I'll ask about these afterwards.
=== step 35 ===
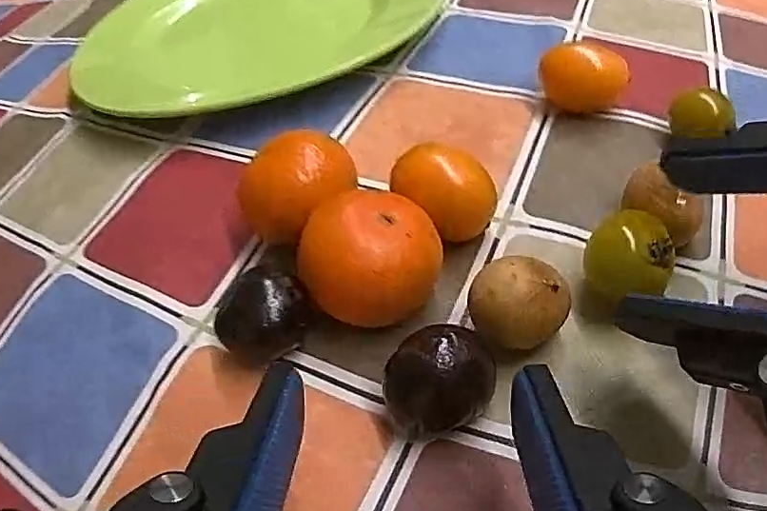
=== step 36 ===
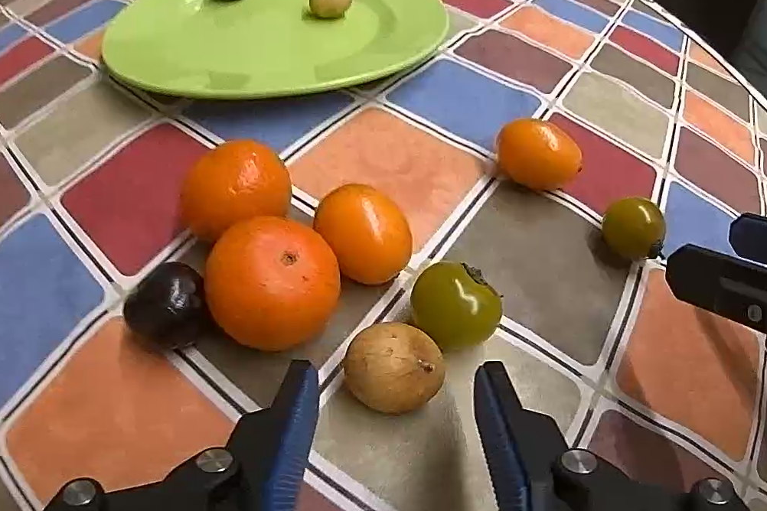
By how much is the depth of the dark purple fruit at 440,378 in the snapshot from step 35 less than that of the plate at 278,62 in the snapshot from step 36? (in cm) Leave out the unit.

10.2

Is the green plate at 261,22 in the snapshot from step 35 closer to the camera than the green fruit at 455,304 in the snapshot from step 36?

nope

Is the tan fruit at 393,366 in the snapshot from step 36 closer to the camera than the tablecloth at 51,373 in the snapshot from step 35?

yep

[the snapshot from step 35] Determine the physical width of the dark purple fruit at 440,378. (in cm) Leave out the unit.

2.9

